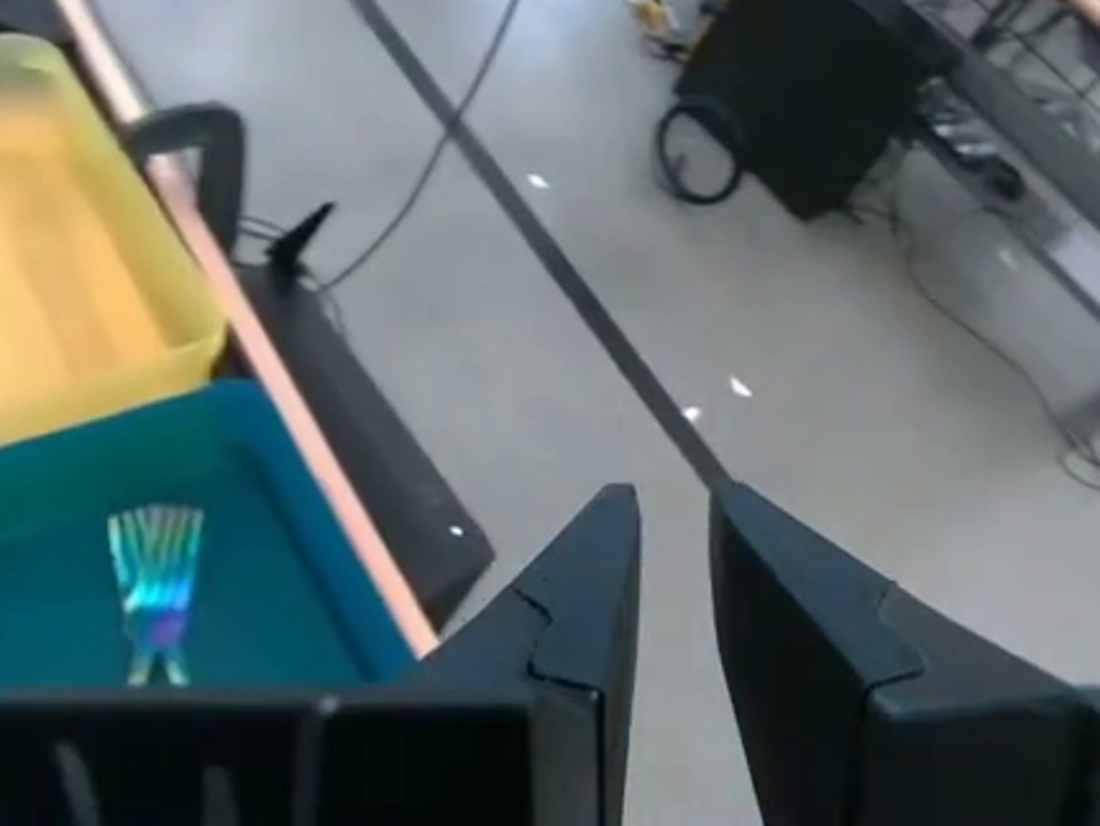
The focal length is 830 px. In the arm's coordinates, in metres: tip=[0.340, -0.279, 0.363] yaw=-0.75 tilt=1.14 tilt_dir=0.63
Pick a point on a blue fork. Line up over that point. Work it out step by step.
Blue fork: at (152, 530)
Spot straight below the gripper: below the picture
Offset right in the picture ~ -0.117 m
Offset up in the picture ~ 0.161 m
Picture right, in the arm's axes = (cos(yaw), sin(yaw)) = (cos(-0.75), sin(-0.75)) = (0.732, -0.682)
Picture up, in the arm's axes = (-sin(yaw), cos(yaw)) = (0.682, 0.732)
Move = offset right * picture right + offset up * picture up = -0.117 * (0.732, -0.682) + 0.161 * (0.682, 0.732) = (0.024, 0.198) m
Goal = tip + move = (0.340, -0.279) + (0.024, 0.198) = (0.364, -0.081) m
Distance to move = sqrt(0.024**2 + 0.198**2) = 0.199 m
Already lined up (within 0.02 m)? 0.199 >= 0.02, so no
